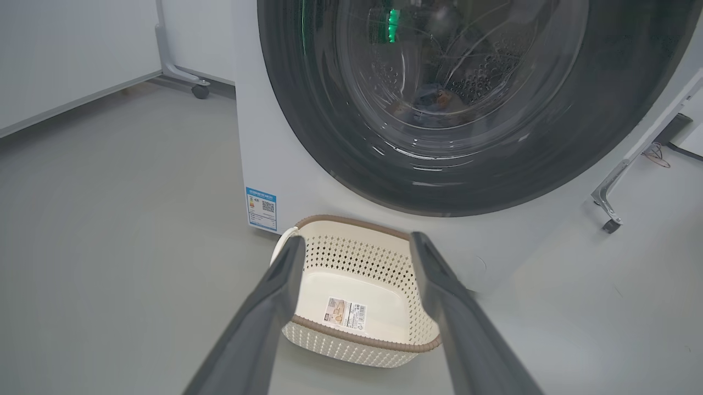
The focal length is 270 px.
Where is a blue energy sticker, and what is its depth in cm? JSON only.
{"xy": [260, 201], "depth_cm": 51.3}
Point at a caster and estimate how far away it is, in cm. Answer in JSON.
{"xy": [199, 89], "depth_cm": 90.4}
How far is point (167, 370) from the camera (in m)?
0.374
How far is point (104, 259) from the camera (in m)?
0.434
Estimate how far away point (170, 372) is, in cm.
37.4
